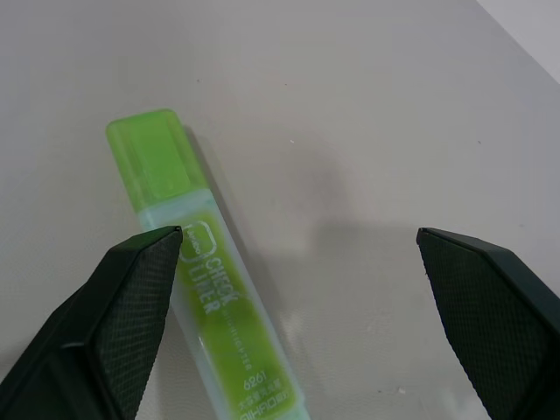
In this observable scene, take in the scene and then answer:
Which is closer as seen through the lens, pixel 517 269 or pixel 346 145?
pixel 517 269

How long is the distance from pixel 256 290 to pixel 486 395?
70mm

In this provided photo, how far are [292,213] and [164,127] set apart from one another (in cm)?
5.5

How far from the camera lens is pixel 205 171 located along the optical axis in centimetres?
13.0

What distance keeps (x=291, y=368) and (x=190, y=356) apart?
3.3 centimetres

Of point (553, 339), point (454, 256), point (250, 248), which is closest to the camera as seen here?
point (553, 339)

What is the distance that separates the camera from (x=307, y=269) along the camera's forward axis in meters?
0.123

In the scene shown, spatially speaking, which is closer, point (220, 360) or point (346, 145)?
point (220, 360)

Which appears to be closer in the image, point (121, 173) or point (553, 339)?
point (553, 339)

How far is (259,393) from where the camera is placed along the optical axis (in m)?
0.093

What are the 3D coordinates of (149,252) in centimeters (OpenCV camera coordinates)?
(-2.9, 0.9, 7.6)

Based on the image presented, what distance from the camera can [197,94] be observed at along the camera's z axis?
5.55 inches

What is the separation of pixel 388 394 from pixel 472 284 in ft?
0.187

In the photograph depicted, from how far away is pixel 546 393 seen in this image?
0.058 meters

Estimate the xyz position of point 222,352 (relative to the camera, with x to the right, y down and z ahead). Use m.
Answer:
(-0.016, 0.039, 0.096)

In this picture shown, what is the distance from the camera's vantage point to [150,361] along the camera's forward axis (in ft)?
0.253

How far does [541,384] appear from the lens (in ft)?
0.191

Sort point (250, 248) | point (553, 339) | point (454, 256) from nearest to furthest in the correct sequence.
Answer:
point (553, 339) < point (454, 256) < point (250, 248)

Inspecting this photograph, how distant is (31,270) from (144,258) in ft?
0.188

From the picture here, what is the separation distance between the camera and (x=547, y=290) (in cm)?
6.4

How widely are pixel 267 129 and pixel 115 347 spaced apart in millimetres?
103

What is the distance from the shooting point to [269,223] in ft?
0.419

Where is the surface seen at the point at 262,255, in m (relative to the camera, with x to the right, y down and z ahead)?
(-0.006, 0.015, 0.123)
